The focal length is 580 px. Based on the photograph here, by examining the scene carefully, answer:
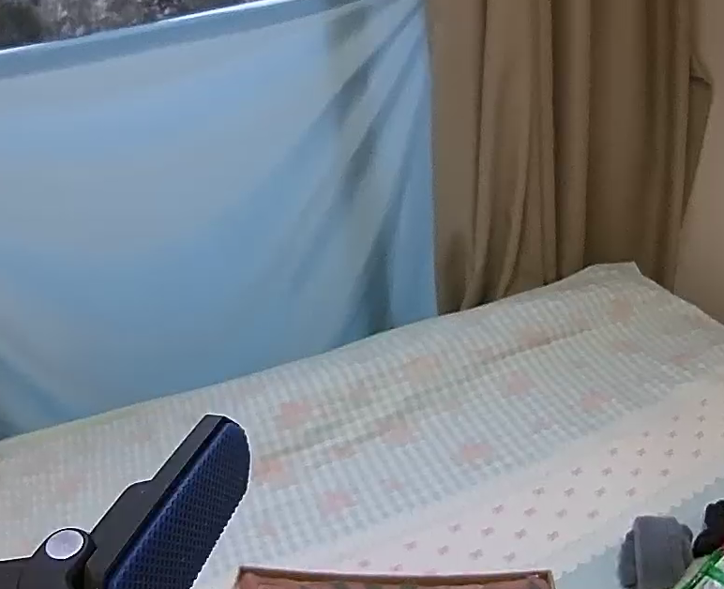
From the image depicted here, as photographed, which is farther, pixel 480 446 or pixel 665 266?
pixel 665 266

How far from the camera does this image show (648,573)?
502mm

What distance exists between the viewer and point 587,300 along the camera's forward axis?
3.289ft

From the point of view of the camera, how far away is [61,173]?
3.091ft

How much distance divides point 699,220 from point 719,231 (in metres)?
0.058

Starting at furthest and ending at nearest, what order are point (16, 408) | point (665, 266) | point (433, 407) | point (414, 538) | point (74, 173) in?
1. point (665, 266)
2. point (16, 408)
3. point (74, 173)
4. point (433, 407)
5. point (414, 538)

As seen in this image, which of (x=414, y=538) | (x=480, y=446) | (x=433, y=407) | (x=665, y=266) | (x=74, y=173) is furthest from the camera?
(x=665, y=266)

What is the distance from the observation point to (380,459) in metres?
0.790

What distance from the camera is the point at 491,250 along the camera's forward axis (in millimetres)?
1075

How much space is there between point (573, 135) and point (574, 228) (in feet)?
0.665

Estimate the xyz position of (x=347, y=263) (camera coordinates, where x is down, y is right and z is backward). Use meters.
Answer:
(-0.065, -0.031, -1.200)

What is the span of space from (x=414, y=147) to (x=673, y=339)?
2.041 ft

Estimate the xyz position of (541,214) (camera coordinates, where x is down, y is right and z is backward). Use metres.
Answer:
(-0.156, 0.346, -1.077)

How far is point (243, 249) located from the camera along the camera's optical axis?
111.6 centimetres

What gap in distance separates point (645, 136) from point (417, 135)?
1.608ft

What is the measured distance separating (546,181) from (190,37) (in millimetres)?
719

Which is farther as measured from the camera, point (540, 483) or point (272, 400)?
point (272, 400)

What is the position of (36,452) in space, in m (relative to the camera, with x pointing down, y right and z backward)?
(0.267, -0.570, -0.851)

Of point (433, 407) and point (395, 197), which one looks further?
point (395, 197)

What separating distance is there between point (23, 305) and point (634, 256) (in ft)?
4.330

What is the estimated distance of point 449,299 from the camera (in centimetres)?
117.1

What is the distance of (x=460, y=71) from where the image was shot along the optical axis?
917 mm

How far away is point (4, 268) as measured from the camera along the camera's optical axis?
955 millimetres
